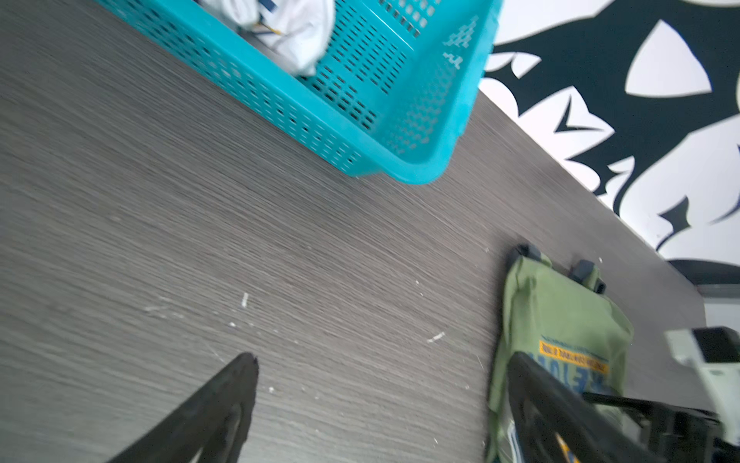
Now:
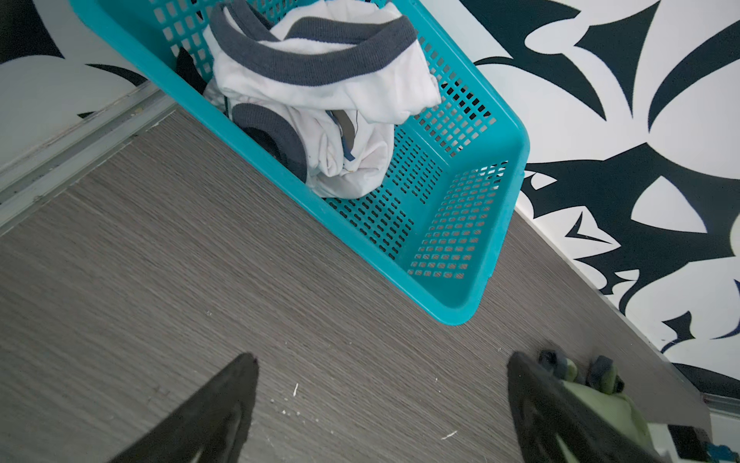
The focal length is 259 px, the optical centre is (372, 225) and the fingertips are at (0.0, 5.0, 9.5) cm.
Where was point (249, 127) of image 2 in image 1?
out of view
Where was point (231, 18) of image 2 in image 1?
out of view
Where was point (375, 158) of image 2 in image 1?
[308, 15]
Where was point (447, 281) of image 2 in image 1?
[412, 151]
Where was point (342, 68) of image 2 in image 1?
out of view
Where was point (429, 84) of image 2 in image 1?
out of view
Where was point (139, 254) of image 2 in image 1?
out of view
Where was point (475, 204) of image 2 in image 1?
[441, 72]
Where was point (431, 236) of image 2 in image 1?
[396, 125]
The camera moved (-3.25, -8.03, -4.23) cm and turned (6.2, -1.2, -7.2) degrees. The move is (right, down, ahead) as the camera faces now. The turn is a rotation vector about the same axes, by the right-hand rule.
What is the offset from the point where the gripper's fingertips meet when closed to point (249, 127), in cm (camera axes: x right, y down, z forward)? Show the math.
Same point in image 1: out of view, so can't triangulate
Depth ~ 20.3 cm
Right of the camera ~ -9.7 cm
Down from the camera ~ -7.2 cm
Offset = (right, down, depth) - fingertips = (-9.7, -7.2, 20.3) - (0.0, 5.0, 9.5) = (-9.7, -12.2, 10.8) cm
Would closing now pinch that exact spot? no
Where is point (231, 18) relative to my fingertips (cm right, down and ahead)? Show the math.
Same point in image 1: out of view, so can't triangulate
Depth ~ 19.8 cm
Right of the camera ~ -10.9 cm
Down from the camera ~ -14.8 cm
Offset = (right, down, depth) - fingertips = (-10.9, -14.8, 19.8) - (0.0, 5.0, 9.5) = (-10.9, -19.8, 10.3) cm
Would closing now pinch that exact spot? no
